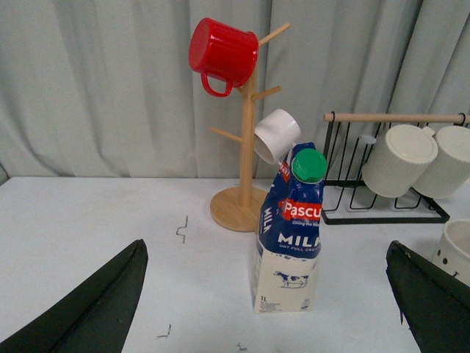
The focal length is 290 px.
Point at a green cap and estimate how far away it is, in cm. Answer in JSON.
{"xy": [309, 163], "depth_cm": 26.5}
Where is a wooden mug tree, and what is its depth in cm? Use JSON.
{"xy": [236, 206], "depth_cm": 52.6}
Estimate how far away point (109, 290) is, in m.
0.075
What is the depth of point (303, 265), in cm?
30.8
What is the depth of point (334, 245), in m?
0.466
